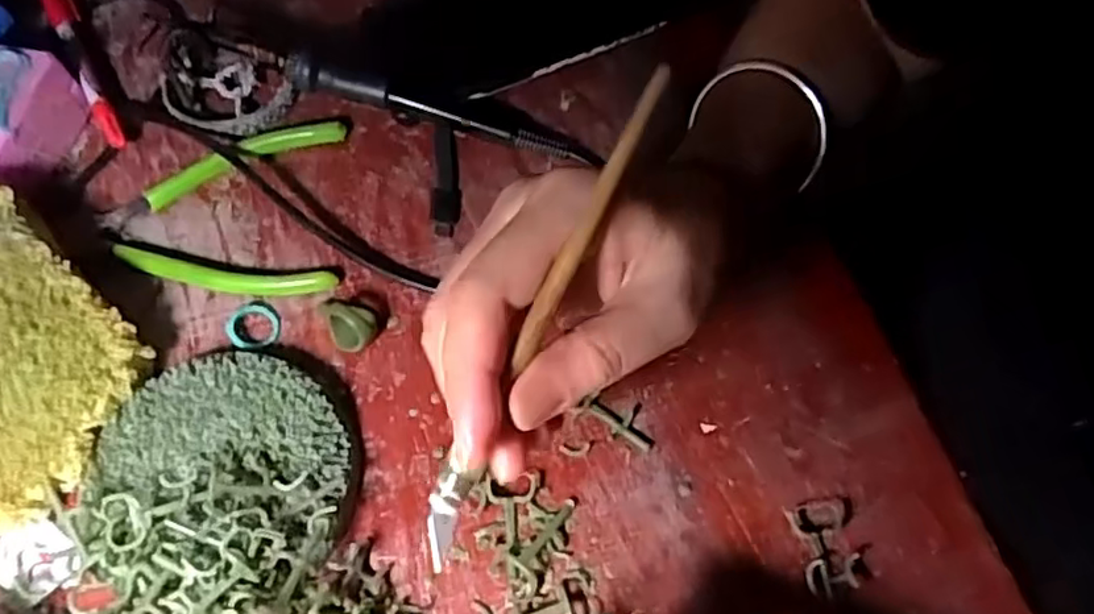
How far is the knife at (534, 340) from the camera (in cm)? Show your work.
Opposite edges: (659, 65), (432, 559)
Actual size across the line of sight ≈ 15.5 cm
Apparent size = √((659 − 432)² + (559 − 65)²) = 544 px
Focal length ≈ 740 px
Distance from the camera = focal length × actual size ÷ apparent size = 740 × 15.5 ÷ 544 = 21.1 cm
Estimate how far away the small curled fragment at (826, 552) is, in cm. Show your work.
Opposite edges: (813, 499), (841, 596)
Actual size across the line of sight ≈ 4.1 cm
Apparent size = √((841 − 813)² + (596 − 499)²) = 101 px
Distance from the camera = focal length × actual size ÷ apparent size = 740 × 4.1 ÷ 101 = 30.0 cm
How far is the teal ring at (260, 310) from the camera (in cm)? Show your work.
Opposite edges: (224, 325), (281, 325)
Actual size across the line of sight ≈ 2.6 cm
Apparent size = 281 − 224 = 57 px
Distance from the camera = focal length × actual size ÷ apparent size = 740 × 2.6 ÷ 57 = 33.8 cm
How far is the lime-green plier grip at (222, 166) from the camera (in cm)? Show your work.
Opposite edges: (142, 197), (343, 121)
Actual size across the line of sight ≈ 11.0 cm
Apparent size = √((343 − 142)² + (197 − 121)²) = 215 px
Distance from the camera = focal length × actual size ÷ apparent size = 740 × 11.0 ÷ 215 = 37.9 cm
